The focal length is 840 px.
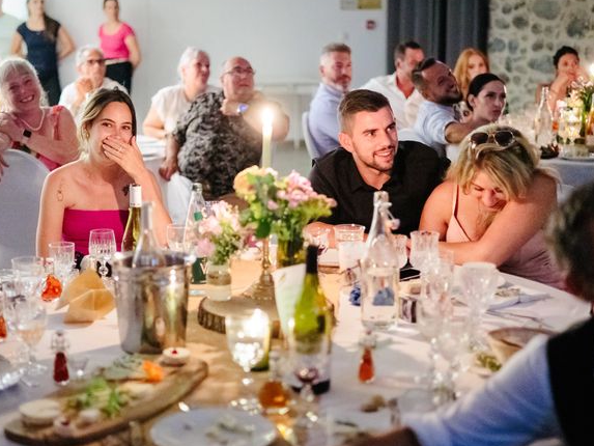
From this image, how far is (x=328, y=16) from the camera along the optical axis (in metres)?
10.3

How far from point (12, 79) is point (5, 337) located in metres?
2.60

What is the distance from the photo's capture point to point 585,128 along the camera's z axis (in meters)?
5.03

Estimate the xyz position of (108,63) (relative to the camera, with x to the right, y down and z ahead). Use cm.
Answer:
(-220, -186, 980)

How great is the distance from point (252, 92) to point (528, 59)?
4195mm

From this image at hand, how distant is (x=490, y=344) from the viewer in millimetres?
1827

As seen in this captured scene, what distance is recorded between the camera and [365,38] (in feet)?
33.6

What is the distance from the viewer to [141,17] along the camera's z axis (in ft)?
33.4

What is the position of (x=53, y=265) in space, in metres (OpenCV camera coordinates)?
(-0.72, 0.12, 2.49)

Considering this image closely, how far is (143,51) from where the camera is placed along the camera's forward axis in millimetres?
10259

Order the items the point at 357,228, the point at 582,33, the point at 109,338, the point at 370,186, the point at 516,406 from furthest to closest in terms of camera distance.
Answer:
the point at 582,33, the point at 370,186, the point at 357,228, the point at 109,338, the point at 516,406

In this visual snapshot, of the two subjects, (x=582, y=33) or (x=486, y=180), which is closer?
(x=486, y=180)

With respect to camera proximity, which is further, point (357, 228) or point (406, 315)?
point (357, 228)

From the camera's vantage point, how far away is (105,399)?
1.59 metres

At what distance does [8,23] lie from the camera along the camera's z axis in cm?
972

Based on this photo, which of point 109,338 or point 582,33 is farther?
point 582,33

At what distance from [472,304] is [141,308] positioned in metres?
0.78

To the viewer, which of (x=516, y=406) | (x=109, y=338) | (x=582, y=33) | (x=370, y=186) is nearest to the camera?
(x=516, y=406)

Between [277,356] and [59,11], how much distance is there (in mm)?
9274

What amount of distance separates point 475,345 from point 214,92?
361 centimetres

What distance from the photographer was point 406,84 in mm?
6960

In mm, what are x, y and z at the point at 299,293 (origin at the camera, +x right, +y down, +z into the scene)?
(4, 151, 1819)

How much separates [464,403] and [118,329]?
0.89 meters
